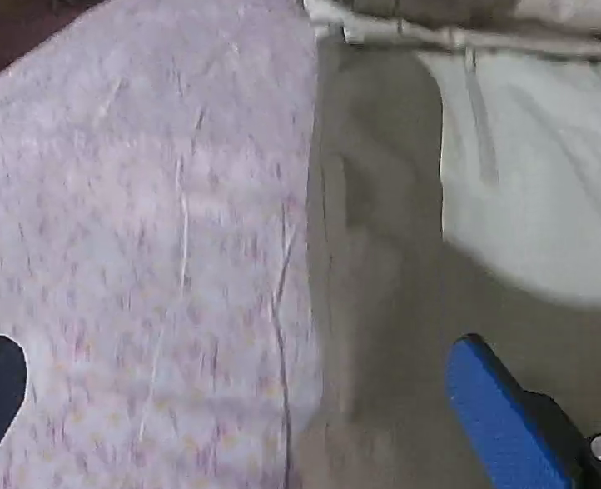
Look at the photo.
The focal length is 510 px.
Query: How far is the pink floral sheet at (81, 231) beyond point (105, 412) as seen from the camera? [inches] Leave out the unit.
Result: 2.9
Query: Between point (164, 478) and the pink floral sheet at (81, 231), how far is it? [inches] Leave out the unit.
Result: 5.6
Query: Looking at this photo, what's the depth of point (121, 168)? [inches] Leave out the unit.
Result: 11.6
